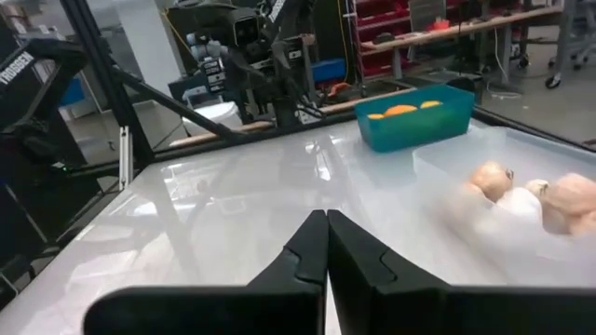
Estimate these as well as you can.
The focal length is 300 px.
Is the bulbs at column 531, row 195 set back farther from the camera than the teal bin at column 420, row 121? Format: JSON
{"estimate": false}
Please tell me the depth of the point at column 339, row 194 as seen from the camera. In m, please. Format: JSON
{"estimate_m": 0.443}
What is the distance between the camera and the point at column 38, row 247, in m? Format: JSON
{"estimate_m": 2.197}
